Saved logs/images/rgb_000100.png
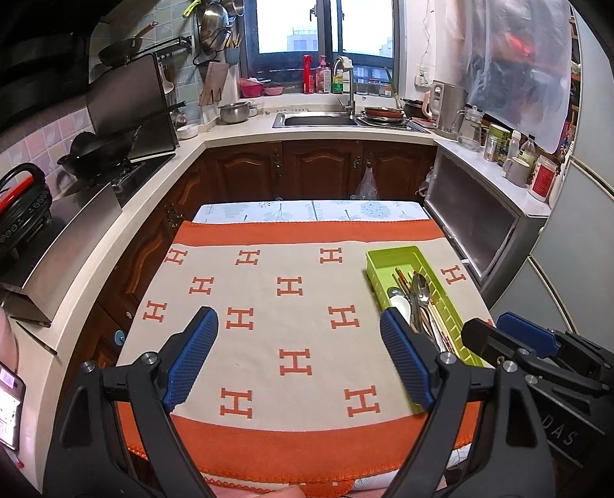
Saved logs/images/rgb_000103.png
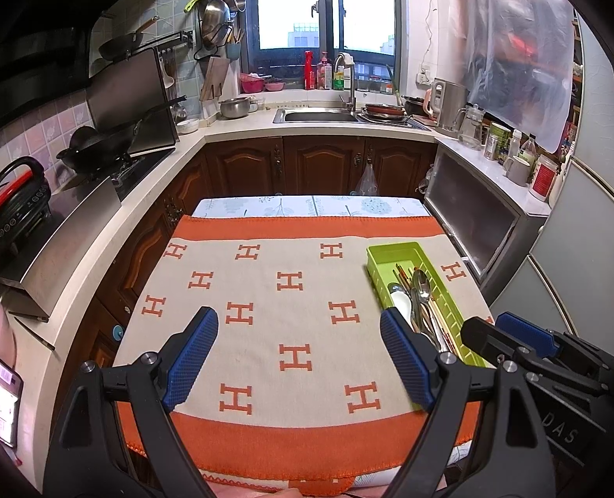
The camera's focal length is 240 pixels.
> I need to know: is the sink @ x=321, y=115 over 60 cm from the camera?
yes
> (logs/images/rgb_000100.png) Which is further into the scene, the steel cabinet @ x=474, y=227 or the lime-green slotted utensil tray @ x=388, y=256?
Between the steel cabinet @ x=474, y=227 and the lime-green slotted utensil tray @ x=388, y=256, the one lying at greater depth is the steel cabinet.
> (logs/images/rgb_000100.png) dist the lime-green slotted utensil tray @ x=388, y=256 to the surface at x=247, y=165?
As the crow flies, the lime-green slotted utensil tray @ x=388, y=256 to the surface at x=247, y=165 is 80.3 cm.
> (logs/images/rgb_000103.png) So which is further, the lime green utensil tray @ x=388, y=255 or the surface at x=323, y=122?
In terms of distance to the camera, between the lime green utensil tray @ x=388, y=255 and the surface at x=323, y=122 the larger belongs to the surface at x=323, y=122.
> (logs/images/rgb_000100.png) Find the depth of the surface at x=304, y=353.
The depth at the surface at x=304, y=353 is 34.3 cm.
